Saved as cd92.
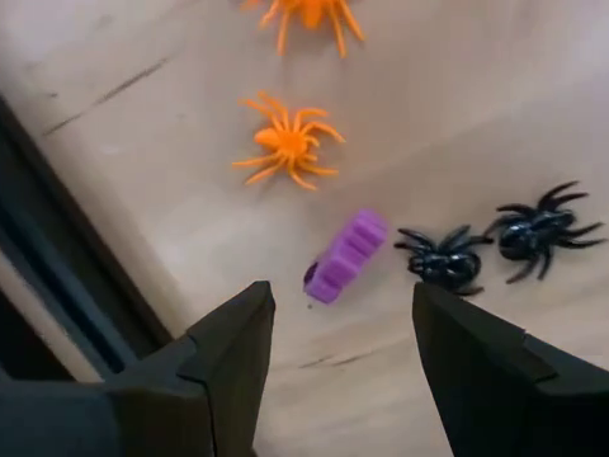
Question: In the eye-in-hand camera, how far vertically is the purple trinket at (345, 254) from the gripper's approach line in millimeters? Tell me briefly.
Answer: Offset is 5 millimeters up.

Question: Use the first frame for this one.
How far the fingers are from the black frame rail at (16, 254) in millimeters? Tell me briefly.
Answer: About 107 millimeters straight-line.

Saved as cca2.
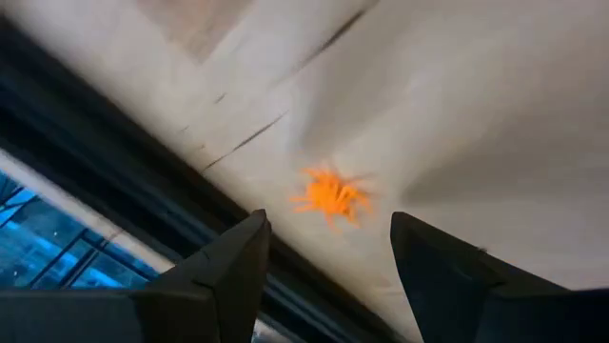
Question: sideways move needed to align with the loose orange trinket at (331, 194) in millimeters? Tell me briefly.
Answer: I'd say 1 millimeter left.

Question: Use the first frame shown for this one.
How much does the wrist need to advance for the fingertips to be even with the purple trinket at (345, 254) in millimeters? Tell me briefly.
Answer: Something like 21 millimeters.

